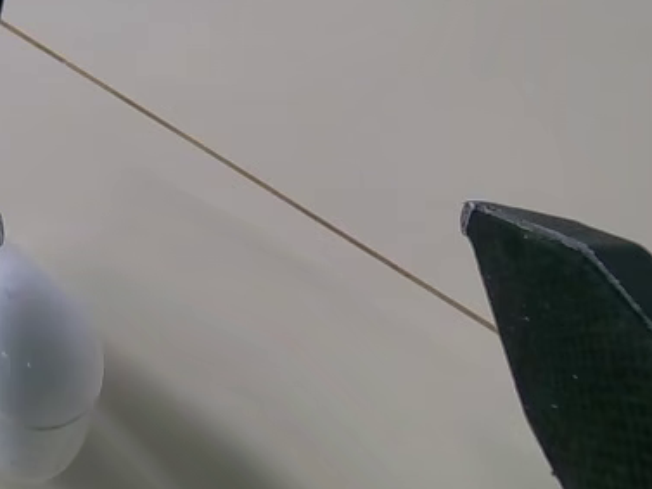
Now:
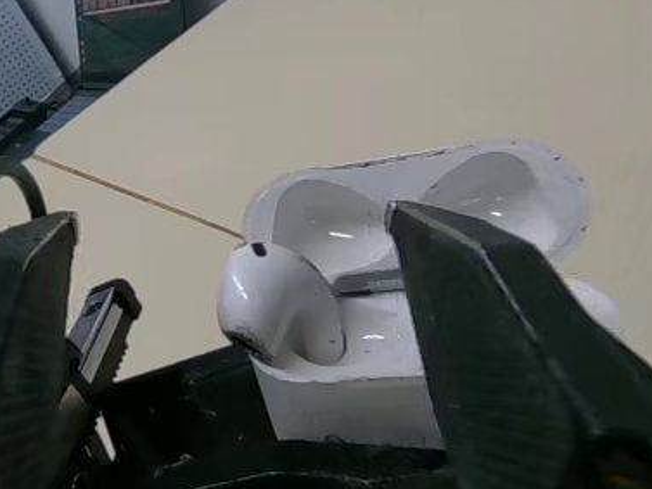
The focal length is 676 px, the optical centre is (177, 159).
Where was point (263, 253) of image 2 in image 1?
moved
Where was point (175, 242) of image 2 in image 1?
[59, 88]
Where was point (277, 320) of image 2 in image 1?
moved
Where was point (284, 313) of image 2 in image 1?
moved
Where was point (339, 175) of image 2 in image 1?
moved
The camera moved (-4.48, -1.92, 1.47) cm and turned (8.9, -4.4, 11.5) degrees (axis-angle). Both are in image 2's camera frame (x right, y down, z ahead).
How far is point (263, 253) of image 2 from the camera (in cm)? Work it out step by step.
Same point in image 1: it moved, so can't triangulate
Depth ≈ 10.5 cm
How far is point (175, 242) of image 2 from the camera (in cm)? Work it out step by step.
Same point in image 1: (59, 88)
Lens distortion: small
Corrected for the turn = (59, 88) rotated by (-8.9, 4.4, -11.5) degrees = (111, 212)
Parallax in x = 111 − 175 = -64 px
Pixels from centre = 111 − 177 = -66 px
Depth = (focal length × move right − pixels from centre × move ahead) / parallax = (676 × (-4.48) − (-66) × 1.47) / (-64) = (-3028.48 − (-97.02)) / (-64) = -2931.46 / (-64) = 45.8 cm
